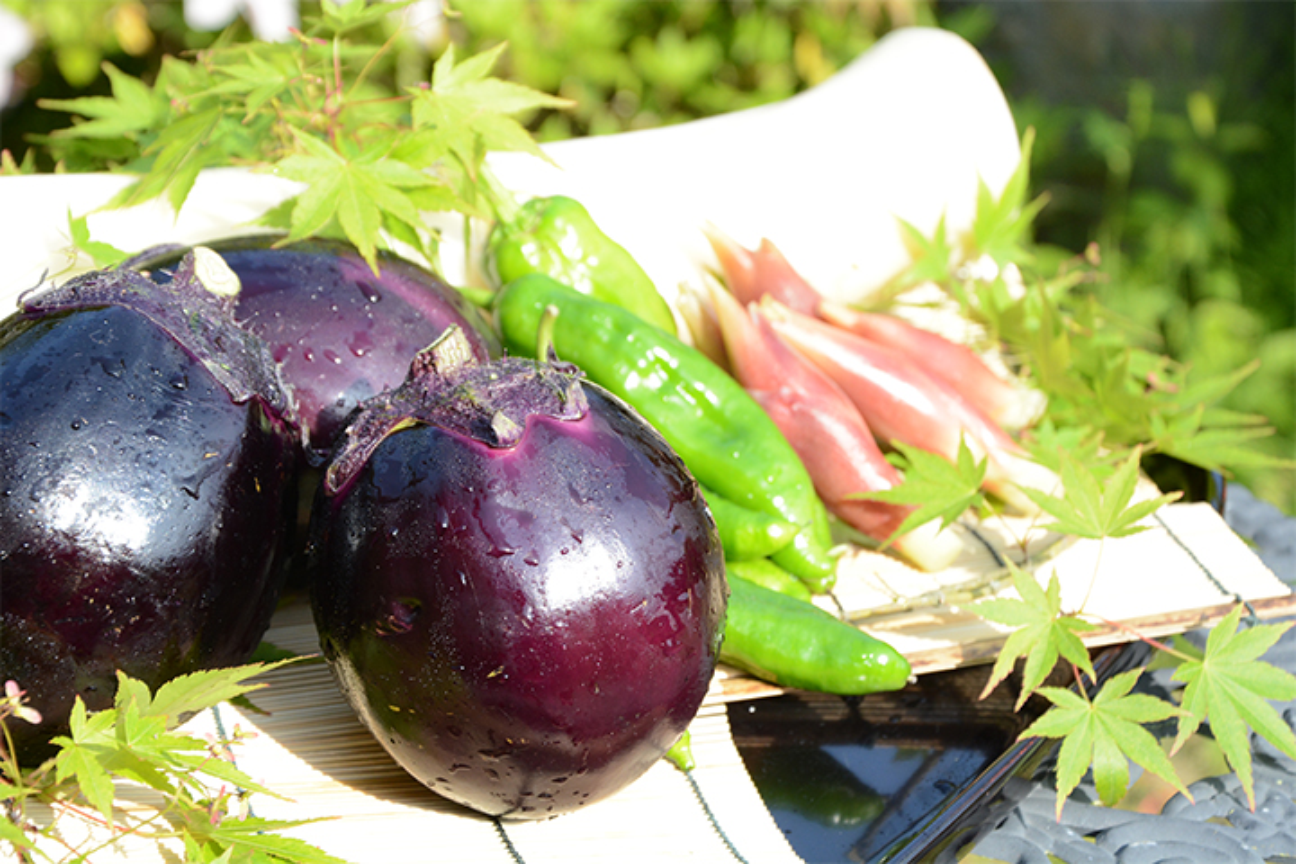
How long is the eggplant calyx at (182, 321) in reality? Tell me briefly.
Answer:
Maybe 6.7 cm.
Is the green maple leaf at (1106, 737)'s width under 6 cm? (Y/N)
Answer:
Y
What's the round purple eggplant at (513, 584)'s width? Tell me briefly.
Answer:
Best guess: 9.2 cm.
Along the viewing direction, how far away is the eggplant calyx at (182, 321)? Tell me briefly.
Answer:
42.4 cm, roughly.
